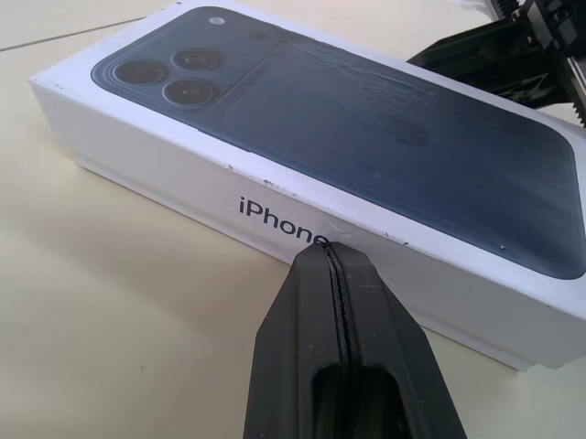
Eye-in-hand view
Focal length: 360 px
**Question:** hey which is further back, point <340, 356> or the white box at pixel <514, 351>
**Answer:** That would be the white box at pixel <514, 351>.

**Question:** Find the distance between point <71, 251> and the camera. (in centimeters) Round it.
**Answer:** 12 cm.

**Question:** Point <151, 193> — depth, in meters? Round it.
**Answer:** It's roughly 0.12 m from the lens.

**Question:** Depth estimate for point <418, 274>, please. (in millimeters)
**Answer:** That's 92 mm.

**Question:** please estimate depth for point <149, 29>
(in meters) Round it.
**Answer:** Its depth is about 0.13 m.

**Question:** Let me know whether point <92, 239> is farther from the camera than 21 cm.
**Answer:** No

